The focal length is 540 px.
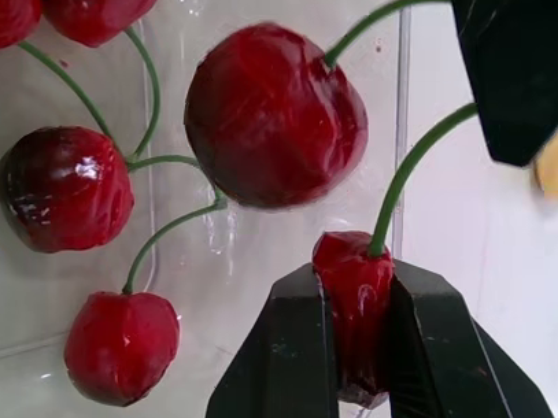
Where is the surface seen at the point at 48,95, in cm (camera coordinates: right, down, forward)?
(-5.8, -2.9, 14.1)

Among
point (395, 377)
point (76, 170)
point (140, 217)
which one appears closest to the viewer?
point (395, 377)

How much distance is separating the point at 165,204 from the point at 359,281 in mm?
95

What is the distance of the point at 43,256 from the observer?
14.5cm

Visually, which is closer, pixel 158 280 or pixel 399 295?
pixel 399 295

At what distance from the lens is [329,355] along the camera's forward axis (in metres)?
0.07

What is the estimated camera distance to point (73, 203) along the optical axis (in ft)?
0.41

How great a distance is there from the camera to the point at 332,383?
63 mm

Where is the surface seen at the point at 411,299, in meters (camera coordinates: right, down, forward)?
(0.019, 0.013, 0.076)

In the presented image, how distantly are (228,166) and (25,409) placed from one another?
0.10 metres

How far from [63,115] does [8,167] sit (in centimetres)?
2.5

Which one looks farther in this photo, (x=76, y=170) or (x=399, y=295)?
(x=76, y=170)

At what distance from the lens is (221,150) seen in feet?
0.29

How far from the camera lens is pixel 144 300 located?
0.465ft

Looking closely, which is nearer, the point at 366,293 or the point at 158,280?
the point at 366,293

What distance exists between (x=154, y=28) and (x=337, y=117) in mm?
90

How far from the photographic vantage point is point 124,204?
0.14 metres

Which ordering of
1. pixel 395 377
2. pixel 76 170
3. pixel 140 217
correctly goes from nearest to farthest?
pixel 395 377 < pixel 76 170 < pixel 140 217

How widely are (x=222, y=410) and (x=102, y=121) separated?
0.10m

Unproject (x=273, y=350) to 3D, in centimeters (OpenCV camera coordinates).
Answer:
(-0.1, 1.8, 6.8)

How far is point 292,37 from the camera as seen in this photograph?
9.0cm

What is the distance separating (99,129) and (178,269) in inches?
1.91

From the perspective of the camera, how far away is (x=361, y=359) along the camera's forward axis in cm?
8.3
